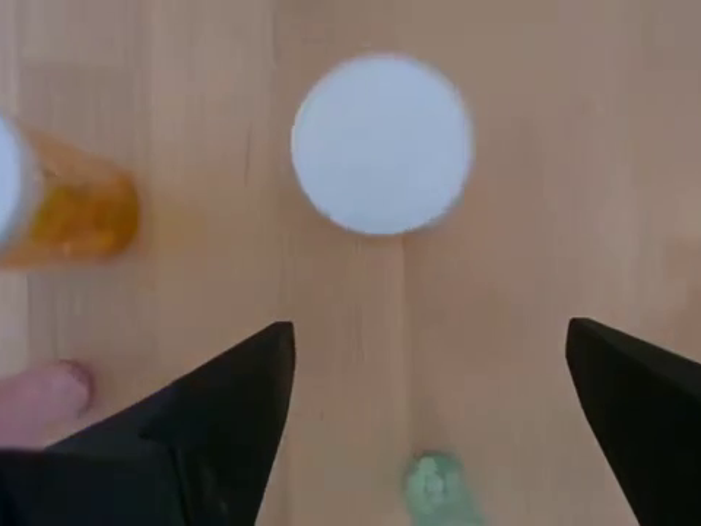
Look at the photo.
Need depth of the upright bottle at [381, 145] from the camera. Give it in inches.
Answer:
4.5 inches.
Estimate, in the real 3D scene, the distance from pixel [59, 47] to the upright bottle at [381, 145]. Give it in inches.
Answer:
5.7 inches.
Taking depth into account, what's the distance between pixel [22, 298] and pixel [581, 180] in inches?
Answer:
8.5 inches.
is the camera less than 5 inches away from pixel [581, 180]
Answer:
No.
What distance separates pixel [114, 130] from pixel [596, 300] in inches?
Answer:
7.7 inches.
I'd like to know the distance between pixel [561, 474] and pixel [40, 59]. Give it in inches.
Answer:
10.0 inches.
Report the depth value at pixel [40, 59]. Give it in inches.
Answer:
7.3 inches.
